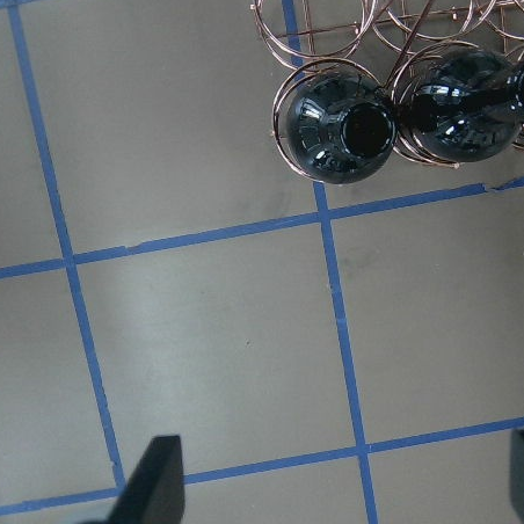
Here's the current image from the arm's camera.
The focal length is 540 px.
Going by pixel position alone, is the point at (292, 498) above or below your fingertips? Below.
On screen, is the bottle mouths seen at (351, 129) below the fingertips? No.
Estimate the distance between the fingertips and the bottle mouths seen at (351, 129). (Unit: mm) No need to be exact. Around 142 millimetres.
